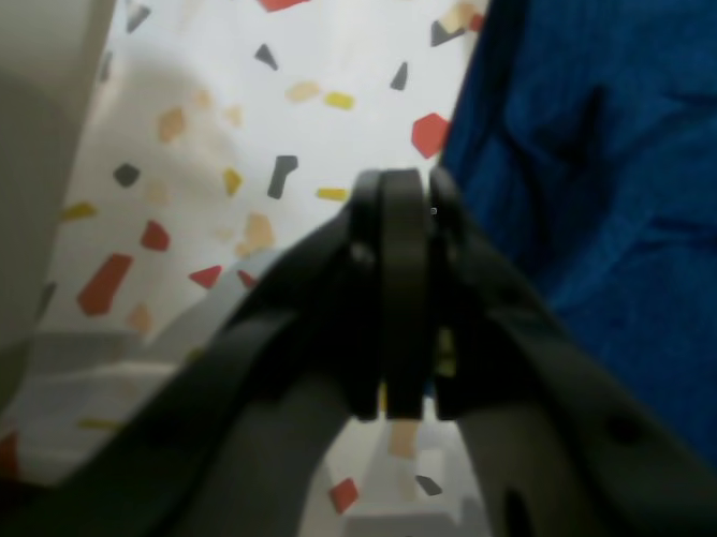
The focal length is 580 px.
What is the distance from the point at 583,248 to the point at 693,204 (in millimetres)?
35

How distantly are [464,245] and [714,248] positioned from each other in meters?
0.129

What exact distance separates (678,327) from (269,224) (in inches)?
5.40

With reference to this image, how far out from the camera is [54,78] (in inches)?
7.76

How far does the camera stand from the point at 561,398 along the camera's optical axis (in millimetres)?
66

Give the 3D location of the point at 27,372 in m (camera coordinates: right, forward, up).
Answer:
(-0.101, 0.188, -0.032)

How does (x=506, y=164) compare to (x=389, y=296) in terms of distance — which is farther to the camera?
(x=506, y=164)

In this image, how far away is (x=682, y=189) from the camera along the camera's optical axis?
0.523ft

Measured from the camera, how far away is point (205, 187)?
0.189m

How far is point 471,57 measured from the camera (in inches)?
7.35

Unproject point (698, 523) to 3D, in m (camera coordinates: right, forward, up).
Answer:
(0.030, 0.051, -0.023)

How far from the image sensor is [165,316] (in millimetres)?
192

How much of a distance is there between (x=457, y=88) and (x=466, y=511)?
0.134 m

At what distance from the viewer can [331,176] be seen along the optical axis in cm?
19.1

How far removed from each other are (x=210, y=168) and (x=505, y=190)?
0.094 metres

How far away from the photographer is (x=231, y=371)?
0.240ft

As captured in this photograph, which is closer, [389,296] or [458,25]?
[389,296]

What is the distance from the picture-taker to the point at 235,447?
6.7cm

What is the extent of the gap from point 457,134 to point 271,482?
0.138m

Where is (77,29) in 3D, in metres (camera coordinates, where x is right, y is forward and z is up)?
(-0.092, 0.196, 0.080)
